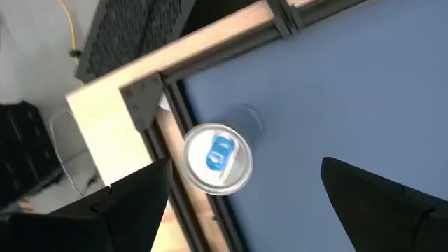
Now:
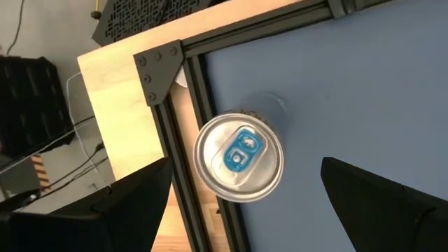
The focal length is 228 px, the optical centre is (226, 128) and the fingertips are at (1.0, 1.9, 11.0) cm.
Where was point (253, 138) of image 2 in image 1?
[227, 142]
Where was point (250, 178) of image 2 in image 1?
[228, 174]
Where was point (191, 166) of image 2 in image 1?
[182, 177]
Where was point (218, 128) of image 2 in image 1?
[198, 137]
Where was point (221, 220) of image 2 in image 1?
[217, 225]
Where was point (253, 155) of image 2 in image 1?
[228, 156]
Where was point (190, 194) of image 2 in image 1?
[186, 206]
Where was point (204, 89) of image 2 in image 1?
[186, 110]
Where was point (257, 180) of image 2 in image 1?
[236, 176]
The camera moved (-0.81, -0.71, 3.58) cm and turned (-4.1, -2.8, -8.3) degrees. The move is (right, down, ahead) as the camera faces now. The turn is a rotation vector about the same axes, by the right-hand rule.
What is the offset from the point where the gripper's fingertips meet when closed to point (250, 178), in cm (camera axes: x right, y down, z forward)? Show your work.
Same point in image 1: (228, 174)
Lens distortion: small
Corrected for the turn = (228, 174) rotated by (4.1, 2.8, 8.3) degrees = (234, 158)
Shift in y = 158 - 178 = -20 px
Pixels from centre = 158 - 128 = 30 px
Depth = (focal length * move down - pixels from centre * move ahead) / shift = (228 * (-0.71) - 30 * 3.58) / (-20) = (-161.88 - 107.4) / (-20) = -269.28 / (-20) = 13.5 cm
Right of the camera = (x - centre x) * depth / focal length = (250 - 226) * 13.5 / 228 = 1.4 cm
Down from the camera = (y - centre y) * depth / focal length = (178 - 128) * 13.5 / 228 = 3.0 cm
From the fingertips = (right, down, depth) - fingertips = (1.4, 3.0, 13.5) - (1.0, 1.9, 11.0) = (0.4, 1.1, 2.5) cm
Between the fingers? no
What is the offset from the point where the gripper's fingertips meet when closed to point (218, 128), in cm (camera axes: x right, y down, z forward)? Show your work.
Same point in image 1: (198, 137)
Lens distortion: small, but the shift is too small to rely on once the turn is undone
Estimated depth: about 13.5 cm
Right of the camera = (x - centre x) * depth / focal length = (218 - 226) * 13.5 / 228 = -0.5 cm
Down from the camera = (y - centre y) * depth / focal length = (128 - 128) * 13.5 / 228 = 0.0 cm
From the fingertips = (right, down, depth) - fingertips = (-0.5, 0.0, 13.5) - (1.0, 1.9, 11.0) = (-1.5, -1.9, 2.5) cm
Between the fingers? no
